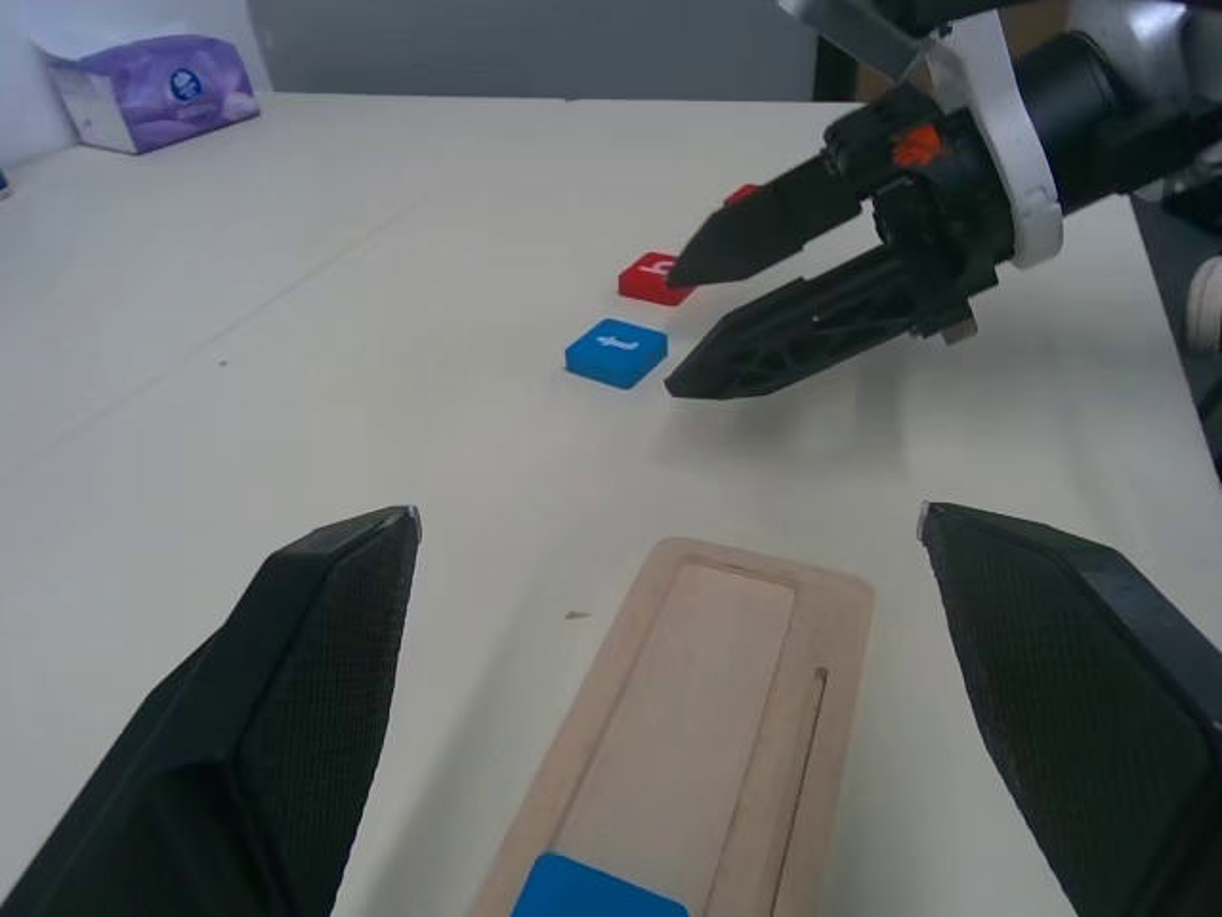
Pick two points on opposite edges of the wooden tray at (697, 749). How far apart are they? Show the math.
Physical span: about 6.2 cm
Edges: (561, 724), (839, 776)
Span in the image = sqrt((839 - 561)^2 + (776 - 724)^2) = 283 px
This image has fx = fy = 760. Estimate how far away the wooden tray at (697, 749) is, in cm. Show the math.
Depth = focal length * physical span / span in the image = 760 * 6.2 / 283 = 16.7 cm
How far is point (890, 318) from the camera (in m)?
0.205
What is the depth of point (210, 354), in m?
0.329
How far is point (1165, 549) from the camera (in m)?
0.205
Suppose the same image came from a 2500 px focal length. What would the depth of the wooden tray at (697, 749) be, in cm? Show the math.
Depth = focal length * physical span / span in the image = 2500 * 6.2 / 283 = 54.8 cm
